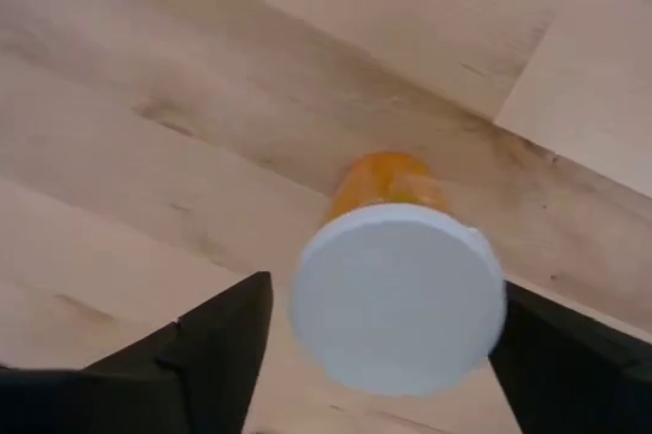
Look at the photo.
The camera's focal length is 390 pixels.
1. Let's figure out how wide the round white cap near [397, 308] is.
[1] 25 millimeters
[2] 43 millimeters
[2]
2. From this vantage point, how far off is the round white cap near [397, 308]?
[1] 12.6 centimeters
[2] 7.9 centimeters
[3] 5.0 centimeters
[2]
